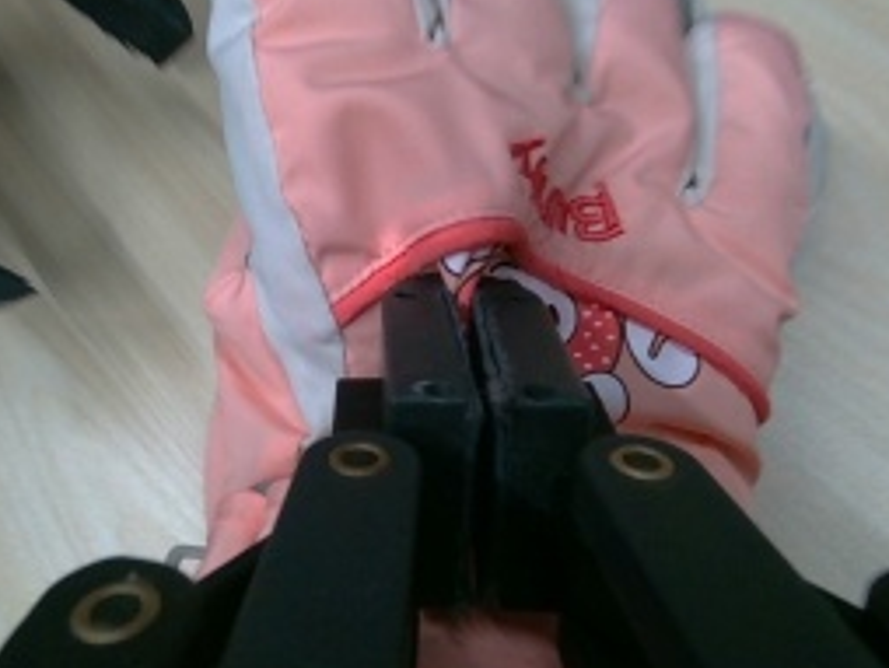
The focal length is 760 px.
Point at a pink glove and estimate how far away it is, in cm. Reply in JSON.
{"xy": [502, 117], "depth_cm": 11.0}
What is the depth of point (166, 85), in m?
0.220
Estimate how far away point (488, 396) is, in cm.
8.0
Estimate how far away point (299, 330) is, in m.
0.112
